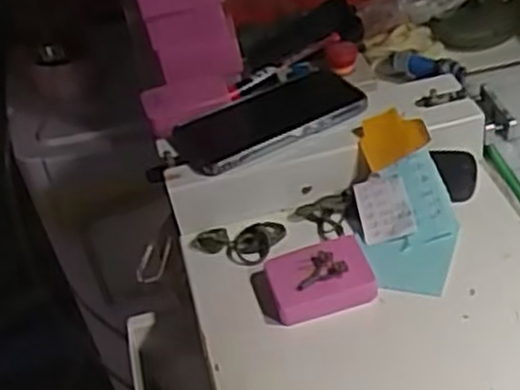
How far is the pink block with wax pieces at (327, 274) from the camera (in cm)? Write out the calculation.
Endpoints: (270, 296), (370, 266)
Actual size ≈ 7.4 cm
Size in pixels = √((370 - 270)² + (296 - 266)²) = 104 px
Focal length ≈ 770 px
Depth = focal length × actual size / size in pixels = 770 × 7.4 / 104 = 54.8 cm
